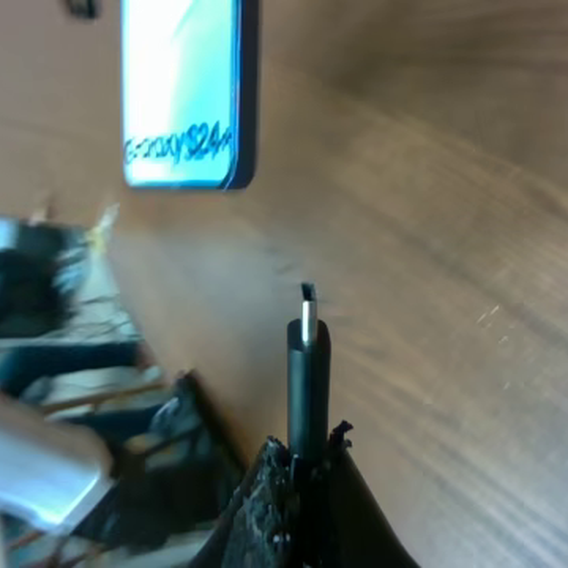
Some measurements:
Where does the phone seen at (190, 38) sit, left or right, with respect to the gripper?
left
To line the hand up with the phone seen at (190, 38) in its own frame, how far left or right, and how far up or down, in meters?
0.036 meters left and 0.074 meters up
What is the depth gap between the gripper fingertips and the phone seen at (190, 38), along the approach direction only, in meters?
approximately 0.086 meters
